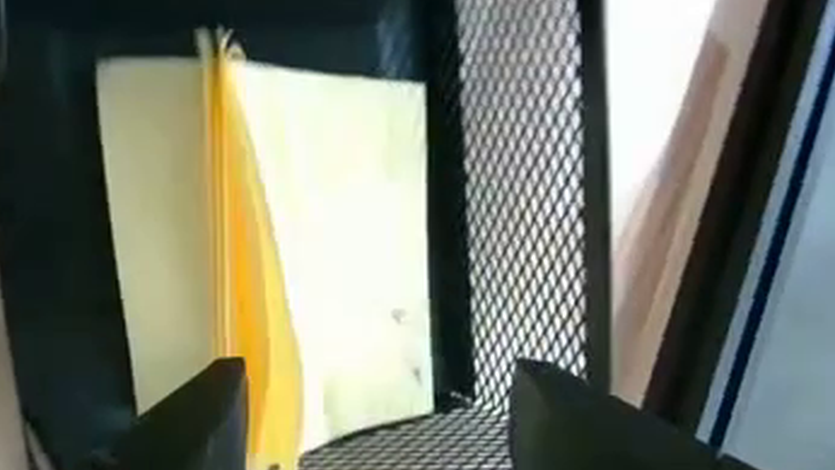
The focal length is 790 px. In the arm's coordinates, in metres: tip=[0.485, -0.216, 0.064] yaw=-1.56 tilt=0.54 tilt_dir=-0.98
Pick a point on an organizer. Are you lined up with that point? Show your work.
Organizer: pixel (517, 153)
Where the gripper would land: (226, 327)
Offset right in the image ≈ 0.054 m
Offset up in the image ≈ 0.037 m
Image right, in the arm's axes = (cos(yaw), sin(yaw)) = (cos(-1.56), sin(-1.56)) = (0.011, -1.000)
Image up, in the arm's axes = (-sin(yaw), cos(yaw)) = (1.000, 0.011)
Move = offset right · image right + offset up · image up = 0.054 · (0.011, -1.000) + 0.037 · (1.000, 0.011) = (0.038, -0.054) m
New position = tip + move = (0.485, -0.216) + (0.038, -0.054) = (0.523, -0.270) m
Length of the move = √(0.038² + (-0.054)²) = 0.066 m
Lined up (within 0.02 m)? 0.066 ≥ 0.02, so no
